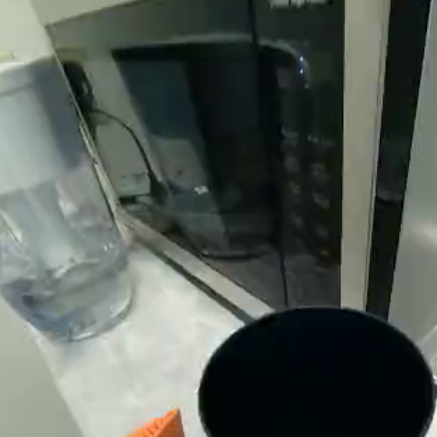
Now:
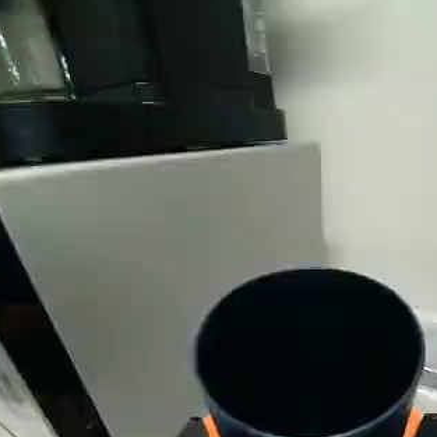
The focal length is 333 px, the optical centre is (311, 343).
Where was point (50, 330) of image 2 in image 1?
[414, 103]
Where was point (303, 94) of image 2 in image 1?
out of view
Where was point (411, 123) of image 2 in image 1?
out of view
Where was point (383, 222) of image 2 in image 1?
out of view
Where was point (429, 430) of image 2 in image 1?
moved
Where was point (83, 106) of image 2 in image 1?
out of view
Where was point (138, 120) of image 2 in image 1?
out of view
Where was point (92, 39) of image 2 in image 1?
out of view
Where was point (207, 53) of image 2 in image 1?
out of view
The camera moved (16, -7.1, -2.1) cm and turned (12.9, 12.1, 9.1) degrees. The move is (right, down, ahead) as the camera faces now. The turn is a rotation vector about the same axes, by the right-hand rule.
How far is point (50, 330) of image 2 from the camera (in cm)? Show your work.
In image 1: (414, 103)
Lens distortion: small
Corrected for the turn = (414, 103) rotated by (-12.9, -12.1, -9.1) degrees = (305, 201)
Disparity in x = 305 - 50 = 255 px
Pixels from centre = 305 - 311 = -6 px
Depth = (focal length · move right - pixels from centre · move ahead) / disparity = (333 · 16 - (-6) · (-2.1)) / 255 = (5328 - 12.6) / 255 = 5315.4 / 255 = 20.8 cm
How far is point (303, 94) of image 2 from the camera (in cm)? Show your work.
In image 1: out of view, so can't triangulate
Depth ≈ 45.0 cm
